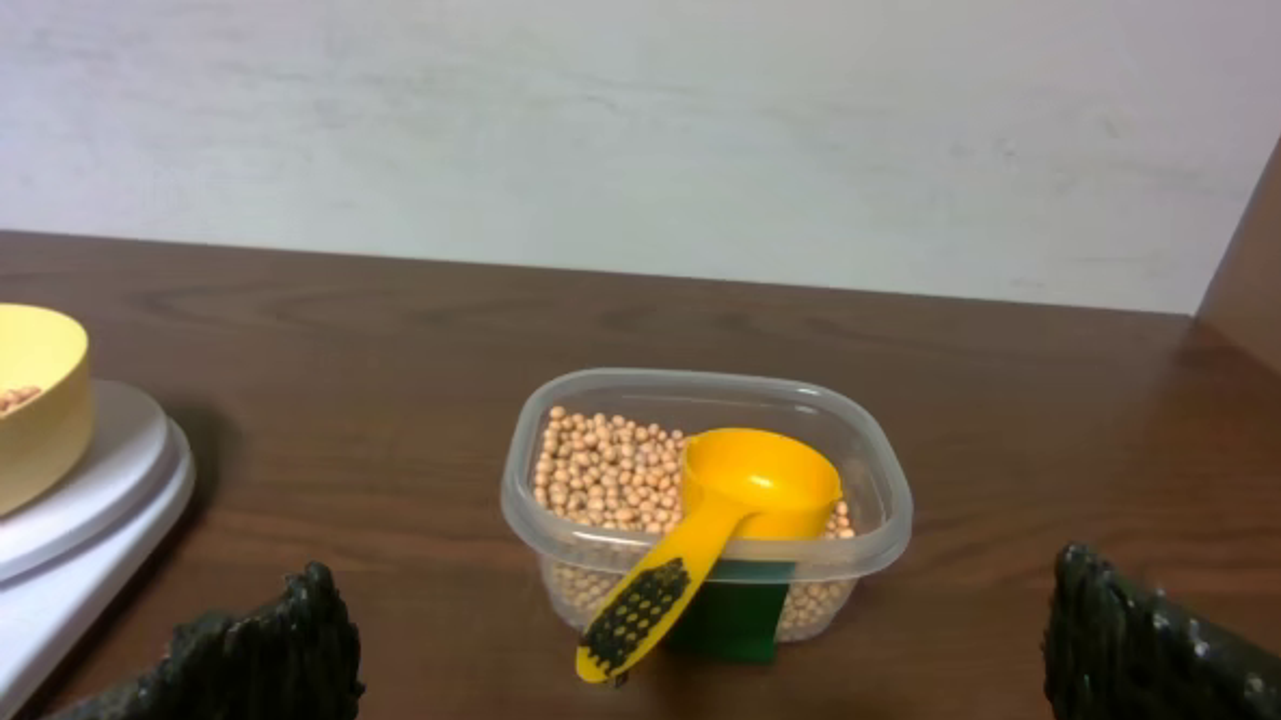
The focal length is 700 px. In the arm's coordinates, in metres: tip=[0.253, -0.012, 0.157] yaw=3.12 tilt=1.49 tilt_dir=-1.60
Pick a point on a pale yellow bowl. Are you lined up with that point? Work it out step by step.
Pale yellow bowl: at (46, 429)
Spot straight below the gripper: below the image
Gap right in the image ≈ -0.232 m
Gap up in the image ≈ 0.151 m
Image right, in the arm's axes = (cos(yaw), sin(yaw)) = (cos(3.12), sin(3.12)) = (-1.000, 0.022)
Image up, in the arm's axes = (-sin(yaw), cos(yaw)) = (-0.022, -1.000)
Move = gap right × image right + gap up × image up = -0.232 × (-1.000, 0.022) + 0.151 × (-0.022, -1.000) = (0.229, -0.156) m
New position = tip + move = (0.253, -0.012) + (0.229, -0.156) = (0.482, -0.168) m
Length of the move = √(0.229² + (-0.156)²) = 0.277 m
Lined up (within 0.02 m)? 0.277 ≥ 0.02, so no
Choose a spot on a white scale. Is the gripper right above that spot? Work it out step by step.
White scale: at (78, 539)
Spot straight below the gripper: below the image
Gap right in the image ≈ -0.224 m
Gap up in the image ≈ 0.138 m
Image right, in the arm's axes = (cos(yaw), sin(yaw)) = (cos(3.12), sin(3.12)) = (-1.000, 0.022)
Image up, in the arm's axes = (-sin(yaw), cos(yaw)) = (-0.022, -1.000)
Move = gap right × image right + gap up × image up = -0.224 × (-1.000, 0.022) + 0.138 × (-0.022, -1.000) = (0.221, -0.143) m
New position = tip + move = (0.253, -0.012) + (0.221, -0.143) = (0.474, -0.155) m
Length of the move = √(0.221² + (-0.143)²) = 0.263 m
Lined up (within 0.02 m)? 0.263 ≥ 0.02, so no
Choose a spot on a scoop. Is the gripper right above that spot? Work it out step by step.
Scoop: at (761, 483)
Spot straight below the gripper: below the image
Gap right in the image ≈ 0.040 m
Gap up in the image ≈ 0.173 m
Image right, in the arm's axes = (cos(yaw), sin(yaw)) = (cos(3.12), sin(3.12)) = (-1.000, 0.022)
Image up, in the arm's axes = (-sin(yaw), cos(yaw)) = (-0.022, -1.000)
Move = gap right × image right + gap up × image up = 0.040 × (-1.000, 0.022) + 0.173 × (-0.022, -1.000) = (-0.044, -0.172) m
New position = tip + move = (0.253, -0.012) + (-0.044, -0.172) = (0.209, -0.184) m
Length of the move = √((-0.044)² + (-0.172)²) = 0.178 m
Lined up (within 0.02 m)? 0.178 ≥ 0.02, so no
